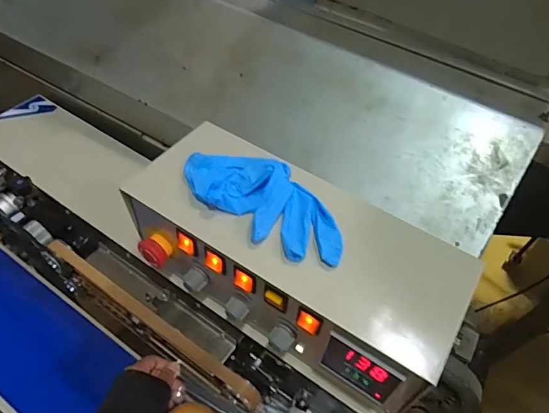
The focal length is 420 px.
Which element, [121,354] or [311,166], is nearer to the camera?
[311,166]

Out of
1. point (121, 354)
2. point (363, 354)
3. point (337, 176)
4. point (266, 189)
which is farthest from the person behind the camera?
point (121, 354)

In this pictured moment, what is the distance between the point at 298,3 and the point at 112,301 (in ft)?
1.70

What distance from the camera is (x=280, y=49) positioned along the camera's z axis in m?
0.58

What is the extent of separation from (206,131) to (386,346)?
0.31 meters

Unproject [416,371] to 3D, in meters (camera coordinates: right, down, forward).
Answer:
(0.117, 0.136, 0.348)

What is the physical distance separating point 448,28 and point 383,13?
0.09 meters

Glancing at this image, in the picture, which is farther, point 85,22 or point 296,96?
point 85,22

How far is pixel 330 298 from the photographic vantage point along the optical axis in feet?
1.25

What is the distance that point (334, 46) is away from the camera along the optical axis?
56.3 centimetres

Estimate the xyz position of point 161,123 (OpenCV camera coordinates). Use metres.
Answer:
(-0.178, -0.130, 0.666)

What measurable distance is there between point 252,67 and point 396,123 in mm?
212

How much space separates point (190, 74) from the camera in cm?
61.6

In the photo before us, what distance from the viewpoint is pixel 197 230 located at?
416 millimetres

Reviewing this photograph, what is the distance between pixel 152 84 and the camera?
0.63m

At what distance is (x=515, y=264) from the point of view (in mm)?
1680

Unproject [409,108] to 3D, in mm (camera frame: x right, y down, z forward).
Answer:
(168, -122, 529)

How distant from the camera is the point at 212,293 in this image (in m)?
0.52

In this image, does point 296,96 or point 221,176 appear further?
point 296,96

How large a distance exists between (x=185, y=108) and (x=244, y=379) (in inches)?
14.72

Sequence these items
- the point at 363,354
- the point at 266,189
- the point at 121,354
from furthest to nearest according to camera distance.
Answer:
the point at 121,354
the point at 266,189
the point at 363,354

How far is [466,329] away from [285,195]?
0.82 meters

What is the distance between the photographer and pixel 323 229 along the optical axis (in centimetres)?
40.8
